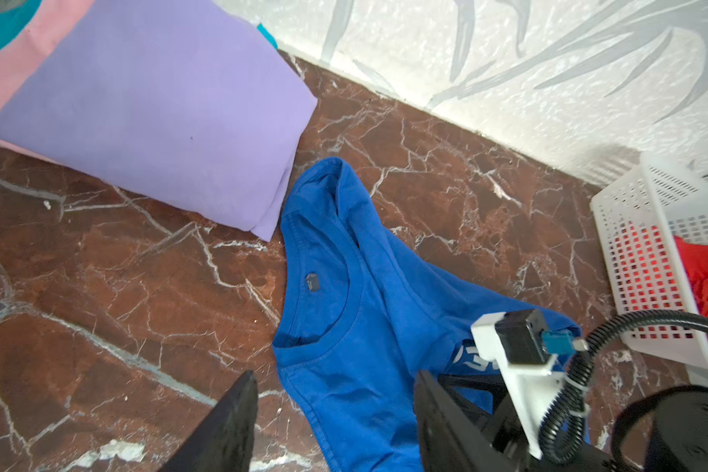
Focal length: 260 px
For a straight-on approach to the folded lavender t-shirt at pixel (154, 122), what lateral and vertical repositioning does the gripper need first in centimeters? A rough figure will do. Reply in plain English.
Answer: 16 centimeters to the left and 7 centimeters up in the tool frame.
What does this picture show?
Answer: A gripper is over a blue garment on a brown marbled surface, with folded lavender fabric on the left and a white basket holding something red on the right.
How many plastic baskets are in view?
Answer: Just one
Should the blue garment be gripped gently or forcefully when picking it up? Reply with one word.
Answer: Gently
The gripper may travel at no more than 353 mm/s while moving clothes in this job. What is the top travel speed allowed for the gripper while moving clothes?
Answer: The top travel speed allowed is 353 mm/s.
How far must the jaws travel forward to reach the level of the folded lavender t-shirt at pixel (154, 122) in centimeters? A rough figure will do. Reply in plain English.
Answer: About 20 centimeters along the axis.
